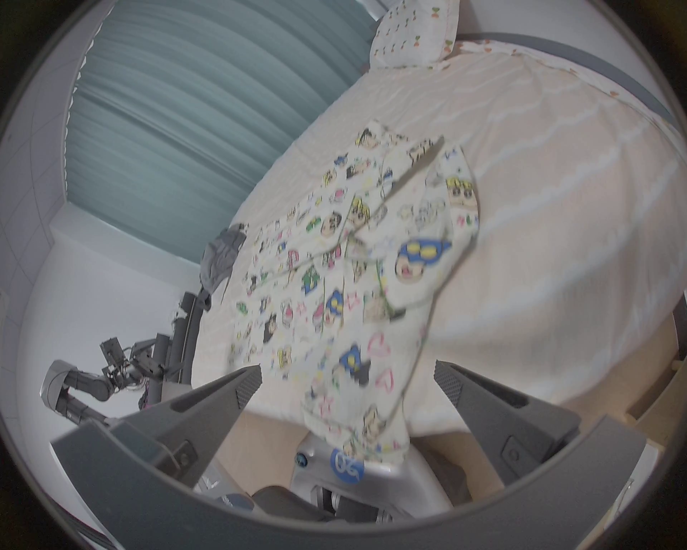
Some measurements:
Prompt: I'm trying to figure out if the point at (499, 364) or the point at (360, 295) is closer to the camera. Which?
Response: the point at (499, 364)

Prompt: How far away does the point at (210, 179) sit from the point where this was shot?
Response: 54.7 in

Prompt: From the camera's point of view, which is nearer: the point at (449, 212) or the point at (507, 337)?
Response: the point at (507, 337)

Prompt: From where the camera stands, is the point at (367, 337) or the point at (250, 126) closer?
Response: the point at (367, 337)

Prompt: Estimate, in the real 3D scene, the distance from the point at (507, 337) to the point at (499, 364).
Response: 0.9 in

